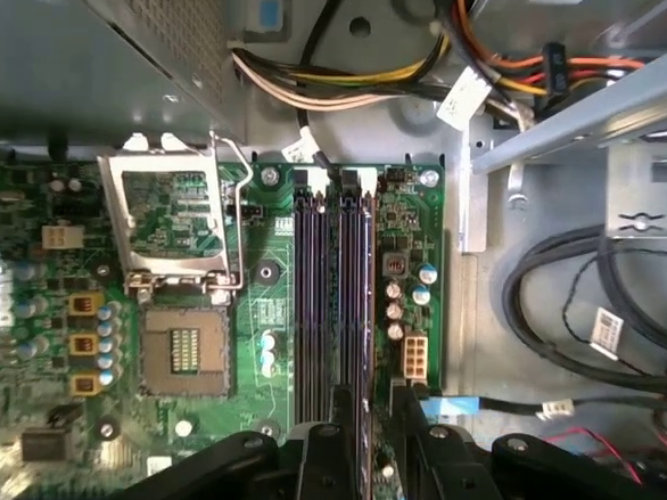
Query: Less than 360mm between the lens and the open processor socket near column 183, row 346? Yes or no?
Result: yes
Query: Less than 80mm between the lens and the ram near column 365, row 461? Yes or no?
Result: no
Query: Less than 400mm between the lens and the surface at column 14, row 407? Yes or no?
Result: yes
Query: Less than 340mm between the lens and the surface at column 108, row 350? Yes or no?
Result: yes
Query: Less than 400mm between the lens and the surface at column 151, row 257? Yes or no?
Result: yes
